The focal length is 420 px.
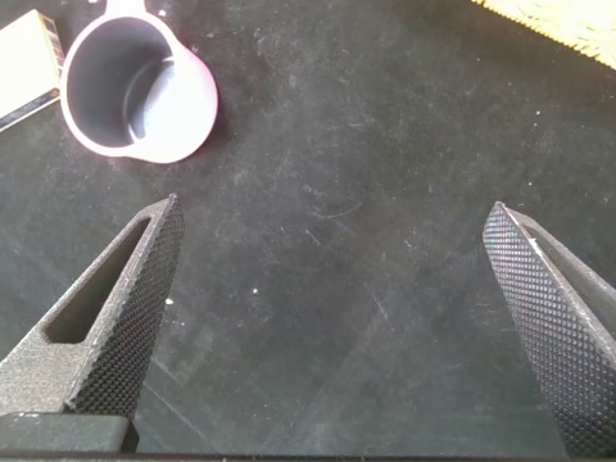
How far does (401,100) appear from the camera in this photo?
25.9 cm

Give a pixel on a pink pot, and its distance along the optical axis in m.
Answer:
[139,89], 0.307 m

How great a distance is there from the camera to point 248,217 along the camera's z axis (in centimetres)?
28.6

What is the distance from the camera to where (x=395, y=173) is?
26.0 centimetres

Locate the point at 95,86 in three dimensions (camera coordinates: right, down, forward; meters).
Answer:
(-0.144, -0.098, 0.280)

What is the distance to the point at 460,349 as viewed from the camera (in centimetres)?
25.0

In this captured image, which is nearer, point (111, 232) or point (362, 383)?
point (362, 383)

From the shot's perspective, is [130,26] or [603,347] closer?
[603,347]

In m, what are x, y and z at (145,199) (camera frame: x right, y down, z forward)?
(-0.120, -0.023, 0.307)

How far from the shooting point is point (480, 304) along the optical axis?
9.73 inches

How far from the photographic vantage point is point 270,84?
0.282 m

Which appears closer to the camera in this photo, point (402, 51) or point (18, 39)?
point (402, 51)

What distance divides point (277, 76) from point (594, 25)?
178 millimetres

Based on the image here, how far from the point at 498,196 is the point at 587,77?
0.079 m

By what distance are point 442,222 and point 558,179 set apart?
68 mm

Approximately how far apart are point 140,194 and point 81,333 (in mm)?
243

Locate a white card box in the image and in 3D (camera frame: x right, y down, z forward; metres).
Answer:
[9,73], at (-0.232, -0.122, 0.319)

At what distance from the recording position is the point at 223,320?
0.291 meters

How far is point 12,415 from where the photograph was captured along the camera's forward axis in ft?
0.210
